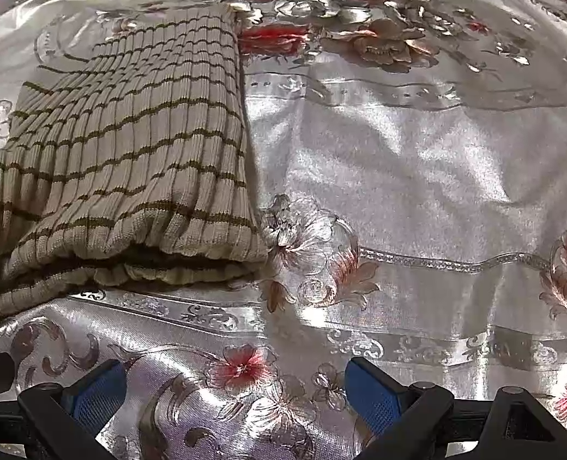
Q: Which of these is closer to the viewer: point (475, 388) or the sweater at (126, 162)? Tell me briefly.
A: Point (475, 388) is closer.
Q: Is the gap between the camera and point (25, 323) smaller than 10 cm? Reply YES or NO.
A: NO.
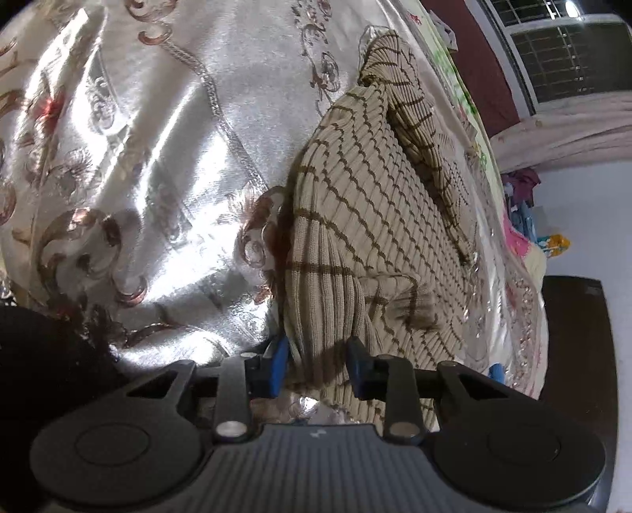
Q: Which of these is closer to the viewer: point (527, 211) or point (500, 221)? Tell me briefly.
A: Point (500, 221) is closer.
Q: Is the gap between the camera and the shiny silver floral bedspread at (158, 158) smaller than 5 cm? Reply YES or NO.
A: NO.
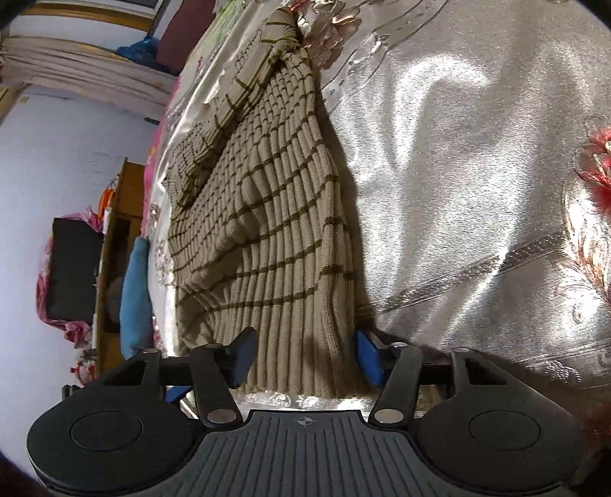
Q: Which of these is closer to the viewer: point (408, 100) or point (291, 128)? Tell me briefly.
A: Point (408, 100) is closer.
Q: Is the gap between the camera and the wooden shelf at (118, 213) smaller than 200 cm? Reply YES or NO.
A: YES.
